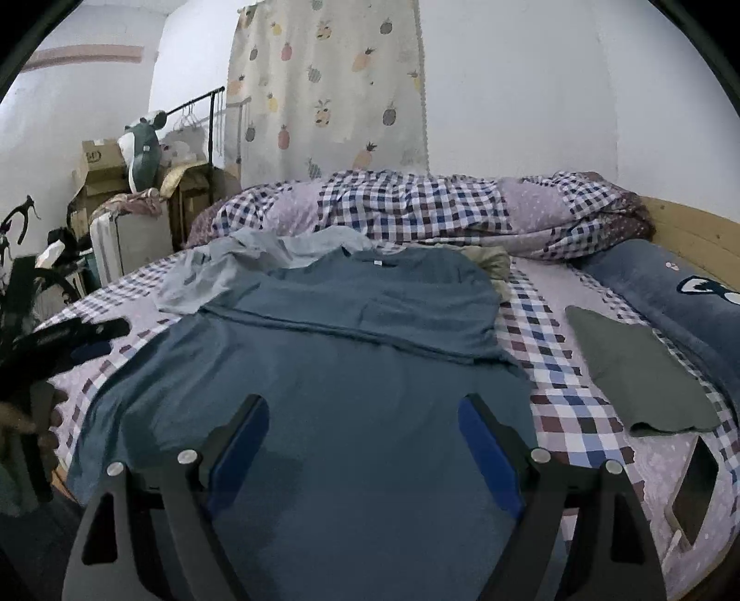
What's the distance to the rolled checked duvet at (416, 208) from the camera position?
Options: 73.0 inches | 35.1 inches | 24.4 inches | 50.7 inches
35.1 inches
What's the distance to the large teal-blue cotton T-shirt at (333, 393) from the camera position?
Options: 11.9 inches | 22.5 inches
11.9 inches
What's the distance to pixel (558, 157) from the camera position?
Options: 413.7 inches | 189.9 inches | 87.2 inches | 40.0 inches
40.0 inches
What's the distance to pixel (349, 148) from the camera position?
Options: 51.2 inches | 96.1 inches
51.2 inches
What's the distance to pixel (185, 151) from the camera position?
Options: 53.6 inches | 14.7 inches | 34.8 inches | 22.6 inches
53.6 inches
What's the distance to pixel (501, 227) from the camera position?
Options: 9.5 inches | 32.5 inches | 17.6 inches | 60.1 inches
32.5 inches
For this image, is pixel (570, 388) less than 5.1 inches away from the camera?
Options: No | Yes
No
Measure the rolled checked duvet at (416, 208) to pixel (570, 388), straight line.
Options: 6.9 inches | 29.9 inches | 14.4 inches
29.9 inches
